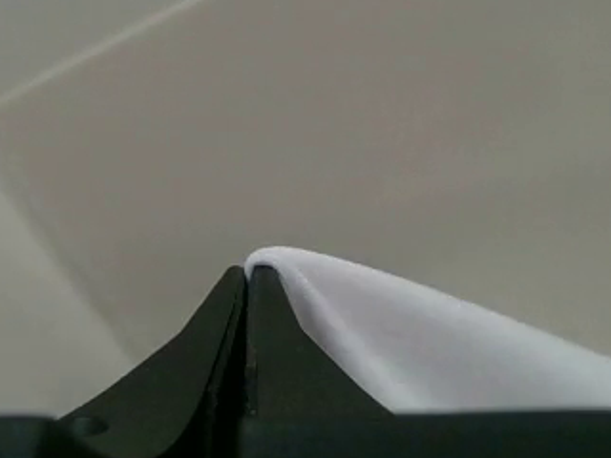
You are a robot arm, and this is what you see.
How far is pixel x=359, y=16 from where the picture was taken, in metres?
about 0.576 m
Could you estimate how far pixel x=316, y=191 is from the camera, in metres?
about 0.711 m
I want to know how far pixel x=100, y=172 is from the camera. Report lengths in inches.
about 32.5 in
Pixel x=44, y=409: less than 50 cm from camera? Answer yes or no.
no
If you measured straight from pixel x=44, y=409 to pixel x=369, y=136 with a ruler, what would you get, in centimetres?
about 61.9 cm
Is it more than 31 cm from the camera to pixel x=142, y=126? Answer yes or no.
yes
